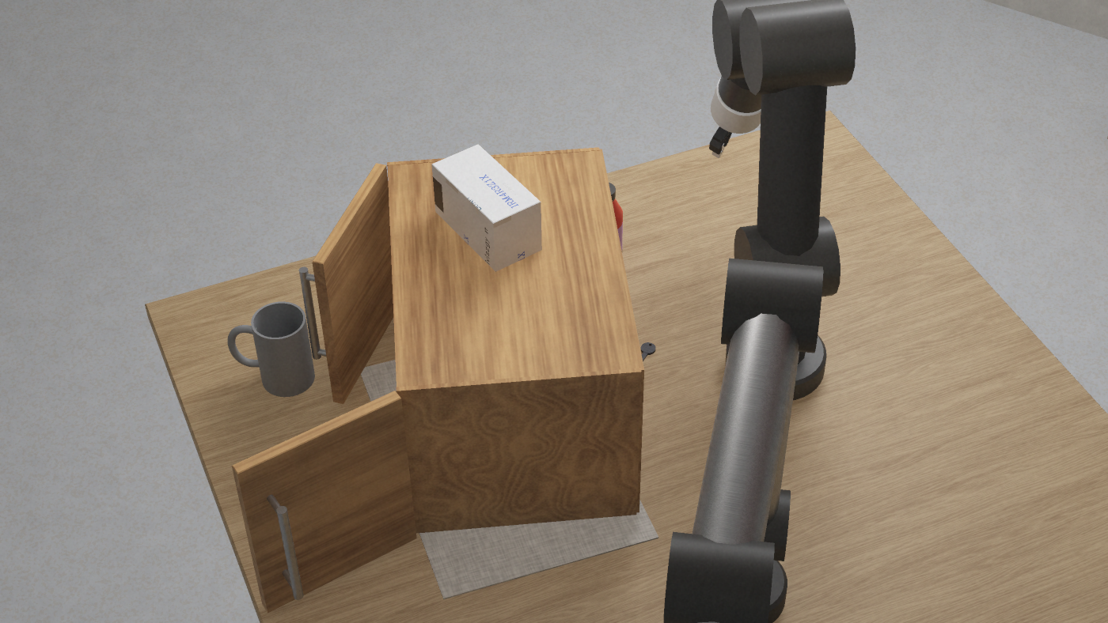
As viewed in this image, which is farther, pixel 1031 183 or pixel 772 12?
pixel 1031 183

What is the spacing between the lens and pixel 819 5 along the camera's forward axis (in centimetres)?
183.1

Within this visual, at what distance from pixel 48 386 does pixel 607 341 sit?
1.786 meters

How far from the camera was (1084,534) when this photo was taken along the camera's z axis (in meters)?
1.948

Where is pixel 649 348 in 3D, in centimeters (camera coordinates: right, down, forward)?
(12.4, 4.8, 217.3)

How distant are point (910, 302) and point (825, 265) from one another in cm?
30.1

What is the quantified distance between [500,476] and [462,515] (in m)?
0.078

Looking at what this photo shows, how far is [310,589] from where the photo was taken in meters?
1.894

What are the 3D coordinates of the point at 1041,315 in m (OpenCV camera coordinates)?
(0.985, 0.009, 3.391)

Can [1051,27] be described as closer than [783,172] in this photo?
No

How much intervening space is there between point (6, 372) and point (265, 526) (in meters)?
1.715

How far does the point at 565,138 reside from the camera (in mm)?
3832

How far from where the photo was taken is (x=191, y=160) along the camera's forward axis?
3.793 metres

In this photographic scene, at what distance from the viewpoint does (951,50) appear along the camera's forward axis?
4062 mm

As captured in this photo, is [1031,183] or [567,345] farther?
[1031,183]

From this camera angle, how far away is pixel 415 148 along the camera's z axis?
12.513 feet

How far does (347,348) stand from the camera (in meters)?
2.079
